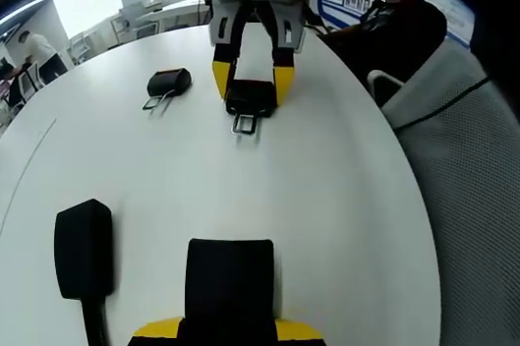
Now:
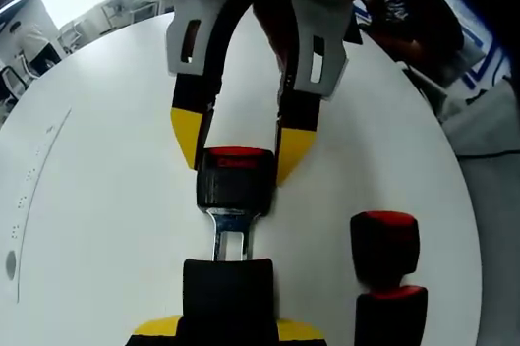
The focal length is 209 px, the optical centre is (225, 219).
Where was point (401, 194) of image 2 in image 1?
[288, 155]
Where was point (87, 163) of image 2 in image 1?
[56, 151]
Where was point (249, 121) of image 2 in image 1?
[158, 114]
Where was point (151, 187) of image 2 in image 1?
[85, 163]
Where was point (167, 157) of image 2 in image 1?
[99, 144]
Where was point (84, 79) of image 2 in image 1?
[71, 91]
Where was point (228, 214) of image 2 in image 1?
moved
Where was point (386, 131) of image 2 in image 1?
[289, 107]
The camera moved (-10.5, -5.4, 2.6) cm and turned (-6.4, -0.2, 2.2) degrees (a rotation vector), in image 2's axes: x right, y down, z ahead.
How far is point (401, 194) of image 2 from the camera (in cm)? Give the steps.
Same point in image 1: (288, 155)
Lens distortion: too large to triangulate
Depth by eye: about 13.7 cm
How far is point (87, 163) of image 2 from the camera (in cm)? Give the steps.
Same point in image 1: (56, 151)
Lens distortion: too large to triangulate
Depth by eye: about 18.3 cm
